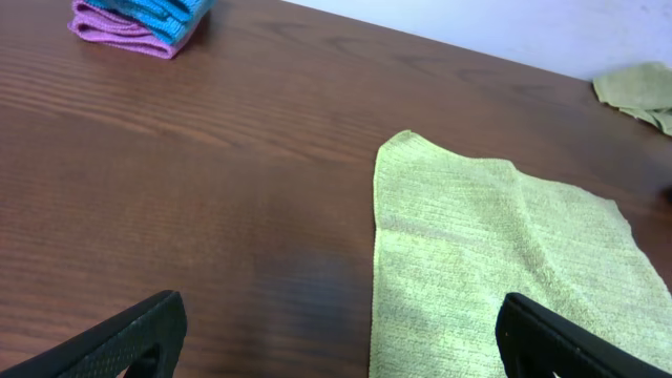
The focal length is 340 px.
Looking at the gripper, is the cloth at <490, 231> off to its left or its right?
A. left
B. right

B. right

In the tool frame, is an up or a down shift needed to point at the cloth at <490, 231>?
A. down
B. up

A. down

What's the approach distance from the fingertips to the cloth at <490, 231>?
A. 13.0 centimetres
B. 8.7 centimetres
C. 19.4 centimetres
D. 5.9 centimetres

C. 19.4 centimetres

